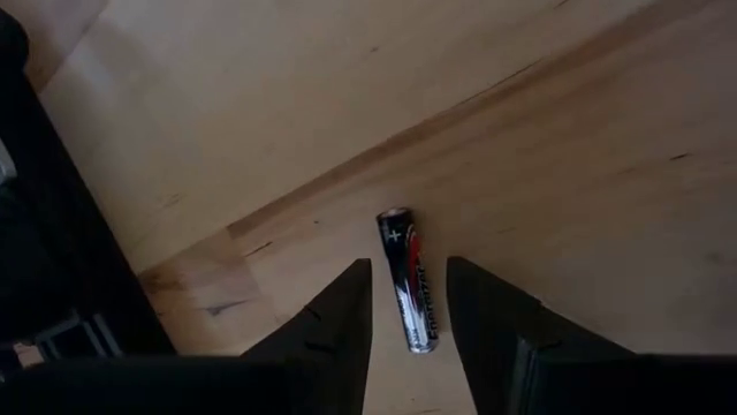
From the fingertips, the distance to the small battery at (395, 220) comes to 1.7 cm.
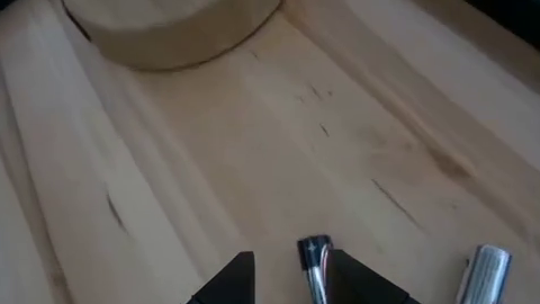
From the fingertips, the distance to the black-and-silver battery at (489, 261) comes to 7.8 cm.
